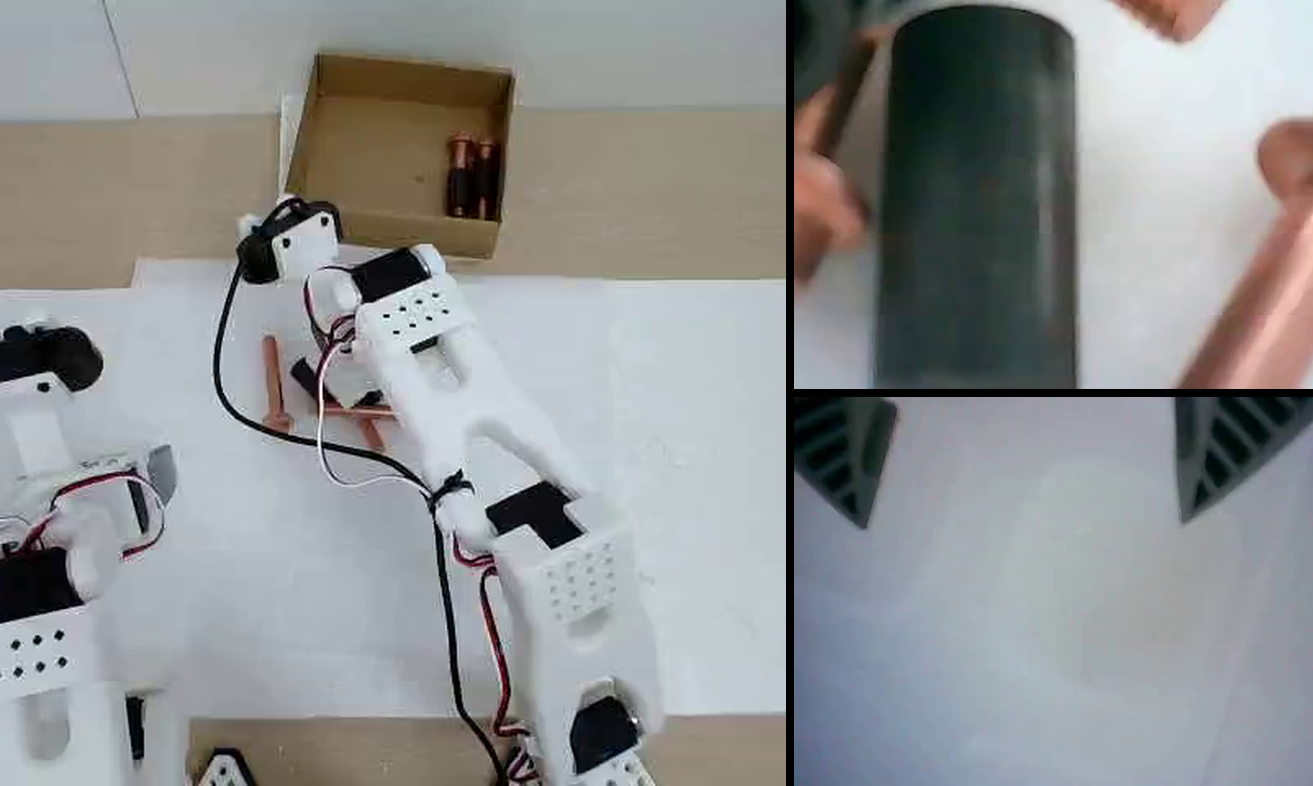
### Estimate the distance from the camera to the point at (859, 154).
Somewhere near 14.2 centimeters.

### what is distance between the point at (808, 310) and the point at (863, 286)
My estimate is 1.6 centimeters.

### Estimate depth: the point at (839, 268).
14.7 centimeters, roughly.

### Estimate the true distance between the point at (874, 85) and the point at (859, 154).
It's about 1.8 centimeters.

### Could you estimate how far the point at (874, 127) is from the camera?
About 14.1 centimeters.

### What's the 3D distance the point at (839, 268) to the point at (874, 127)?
Just about 3.9 centimeters.

